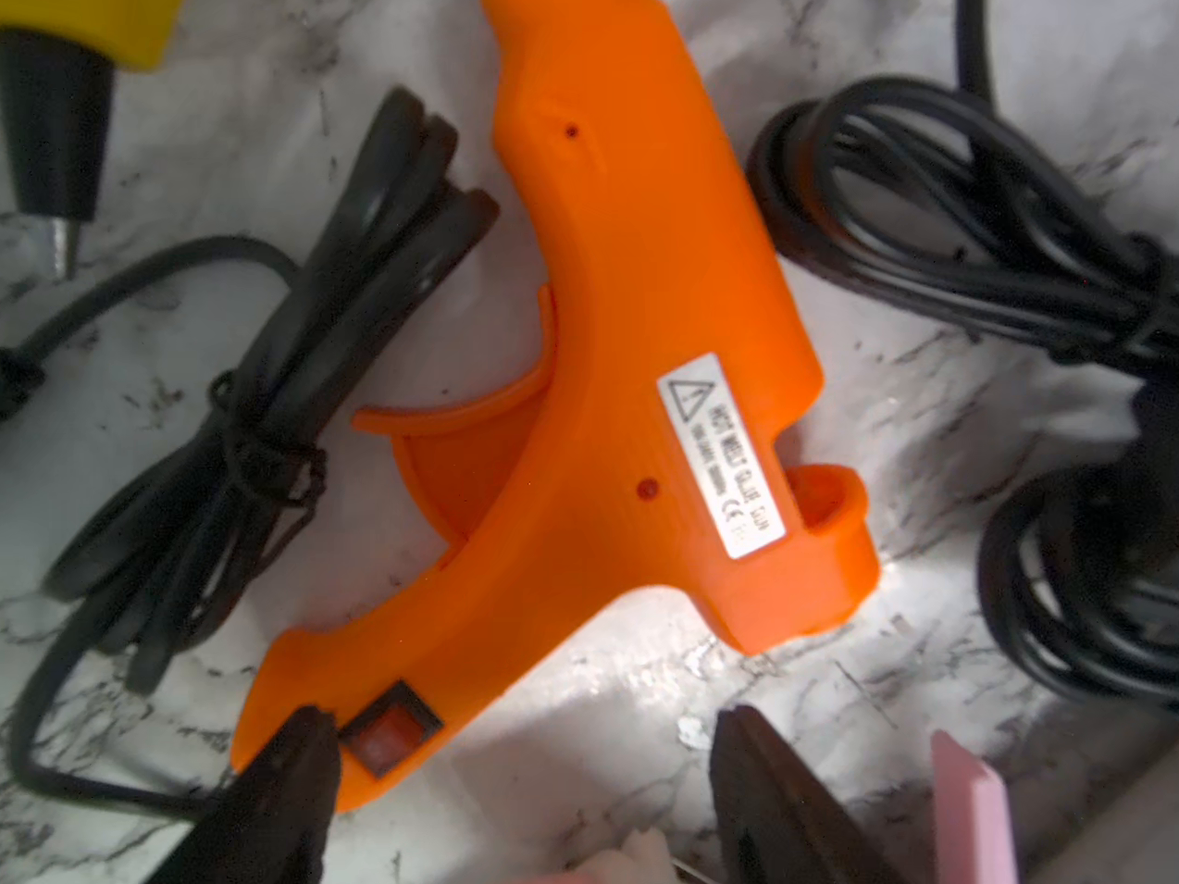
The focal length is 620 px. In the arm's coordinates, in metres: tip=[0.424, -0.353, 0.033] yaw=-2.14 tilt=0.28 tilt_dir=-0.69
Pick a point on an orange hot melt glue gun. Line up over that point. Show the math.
Orange hot melt glue gun: at (601, 482)
Going straight down, the gripper lands at: (512, 664)
Gap right in the image ≈ 0.011 m
Gap up in the image ≈ 0.040 m
Image right, in the arm's axes = (cos(yaw), sin(yaw)) = (cos(-2.14), sin(-2.14)) = (-0.539, -0.842)
Image up, in the arm's axes = (-sin(yaw), cos(yaw)) = (0.842, -0.539)
Move = gap right × image right + gap up × image up = 0.011 × (-0.539, -0.842) + 0.040 × (0.842, -0.539) = (0.028, -0.031) m
Target = tip + move = (0.424, -0.353) + (0.028, -0.031) = (0.452, -0.384) m
Length of the move = √(0.028² + (-0.031)²) = 0.042 m
Lined up before the move (within 0.02 m)? 0.042 ≥ 0.02, so no
